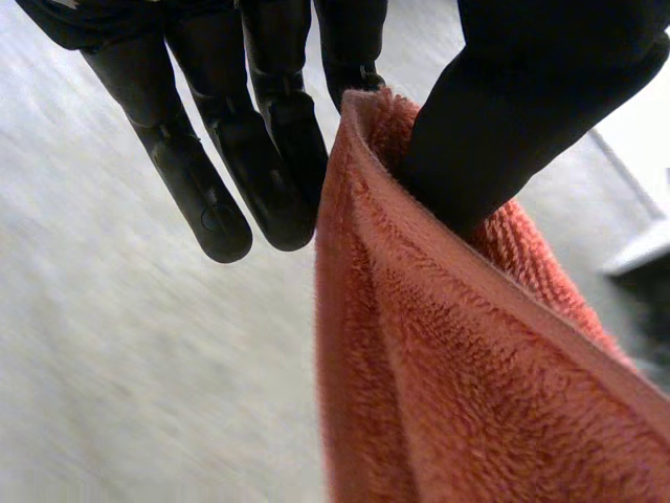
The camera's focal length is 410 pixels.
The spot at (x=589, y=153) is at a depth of 2115mm.
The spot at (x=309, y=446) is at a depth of 624mm.
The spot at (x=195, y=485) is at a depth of 522mm.
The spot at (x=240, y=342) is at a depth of 648mm.
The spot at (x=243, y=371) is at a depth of 628mm.
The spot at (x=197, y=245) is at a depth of 692mm.
